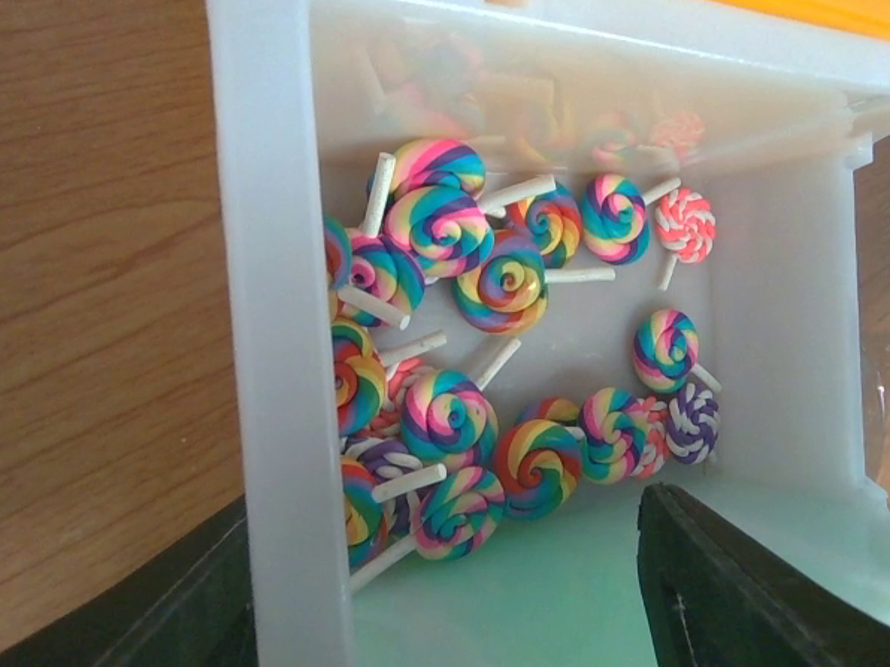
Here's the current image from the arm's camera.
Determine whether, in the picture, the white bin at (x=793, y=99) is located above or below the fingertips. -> above
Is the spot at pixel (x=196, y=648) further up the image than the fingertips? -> no
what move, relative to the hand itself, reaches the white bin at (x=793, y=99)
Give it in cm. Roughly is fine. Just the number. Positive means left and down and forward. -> -6, -6, +5
